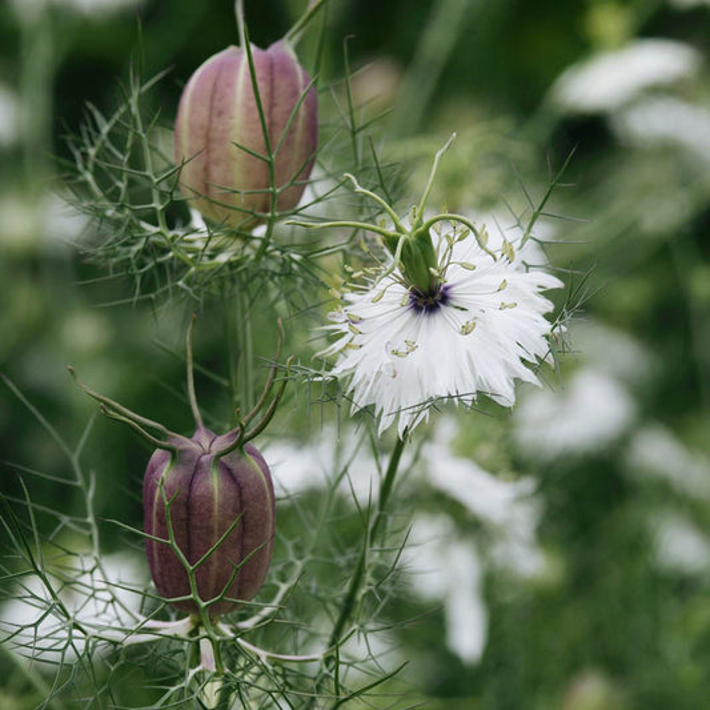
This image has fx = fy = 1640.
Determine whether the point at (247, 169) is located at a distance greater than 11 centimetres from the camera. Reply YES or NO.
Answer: YES
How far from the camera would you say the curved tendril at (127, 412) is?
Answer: ~24.6 centimetres
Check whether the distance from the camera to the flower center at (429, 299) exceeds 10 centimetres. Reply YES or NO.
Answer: YES
